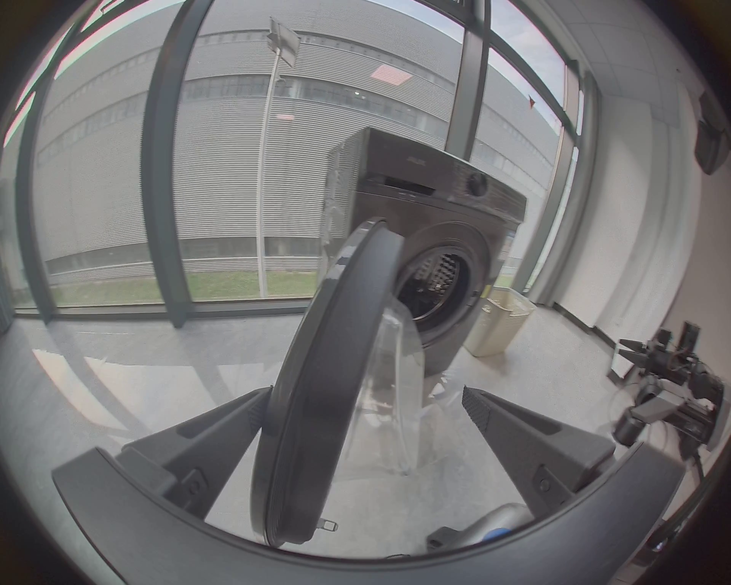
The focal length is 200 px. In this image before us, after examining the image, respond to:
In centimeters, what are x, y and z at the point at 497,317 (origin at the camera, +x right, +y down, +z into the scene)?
(66.2, 12.7, 87.1)

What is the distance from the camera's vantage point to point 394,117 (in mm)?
780

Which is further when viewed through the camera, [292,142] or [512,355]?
[512,355]

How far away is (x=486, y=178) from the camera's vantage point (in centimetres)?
39.6

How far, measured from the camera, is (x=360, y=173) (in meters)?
0.315

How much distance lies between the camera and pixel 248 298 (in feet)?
3.368

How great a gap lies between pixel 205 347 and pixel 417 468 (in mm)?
999

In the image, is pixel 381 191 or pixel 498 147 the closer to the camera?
pixel 381 191

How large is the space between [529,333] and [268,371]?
185.8cm

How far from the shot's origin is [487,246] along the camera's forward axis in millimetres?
527

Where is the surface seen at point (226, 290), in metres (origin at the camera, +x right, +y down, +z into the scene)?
(-0.756, -0.011, 0.957)

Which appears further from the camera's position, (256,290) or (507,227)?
(256,290)

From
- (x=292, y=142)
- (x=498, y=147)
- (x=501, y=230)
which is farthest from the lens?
(x=498, y=147)

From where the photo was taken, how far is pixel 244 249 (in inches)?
35.15

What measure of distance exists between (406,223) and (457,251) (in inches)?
7.59

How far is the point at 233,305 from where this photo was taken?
0.974 meters

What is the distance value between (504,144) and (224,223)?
68.17 inches

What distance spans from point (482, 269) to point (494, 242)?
9.7 cm

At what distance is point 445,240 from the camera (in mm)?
467

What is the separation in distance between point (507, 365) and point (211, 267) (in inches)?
68.69

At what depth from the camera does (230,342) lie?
0.817 meters

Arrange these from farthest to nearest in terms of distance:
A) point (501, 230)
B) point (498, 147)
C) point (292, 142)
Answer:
point (498, 147), point (292, 142), point (501, 230)

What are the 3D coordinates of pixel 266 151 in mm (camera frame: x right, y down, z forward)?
(-430, -624, 705)
